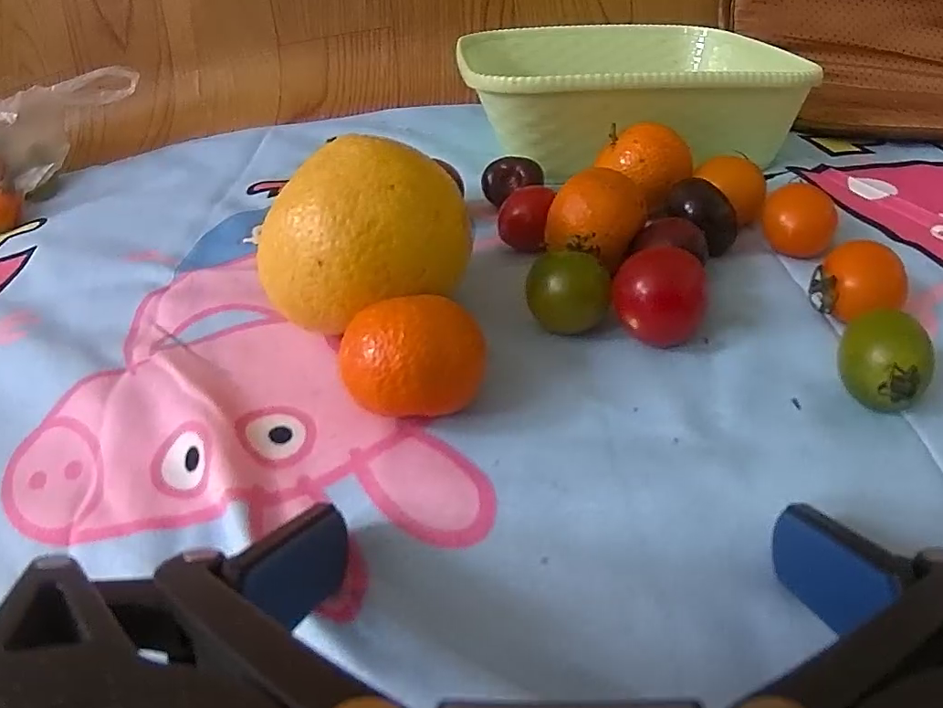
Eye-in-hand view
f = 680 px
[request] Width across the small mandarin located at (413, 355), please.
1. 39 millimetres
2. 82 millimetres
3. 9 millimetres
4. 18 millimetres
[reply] 1
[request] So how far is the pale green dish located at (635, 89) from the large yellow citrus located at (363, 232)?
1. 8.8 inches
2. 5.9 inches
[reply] 2
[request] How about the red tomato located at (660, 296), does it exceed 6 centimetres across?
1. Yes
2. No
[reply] 2
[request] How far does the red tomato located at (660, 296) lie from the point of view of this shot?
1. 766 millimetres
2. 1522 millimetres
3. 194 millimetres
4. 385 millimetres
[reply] 3
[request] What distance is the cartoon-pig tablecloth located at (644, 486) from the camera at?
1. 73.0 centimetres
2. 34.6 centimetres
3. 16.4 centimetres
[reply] 3
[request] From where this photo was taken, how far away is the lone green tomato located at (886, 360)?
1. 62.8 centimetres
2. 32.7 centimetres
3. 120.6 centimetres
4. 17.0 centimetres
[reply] 4
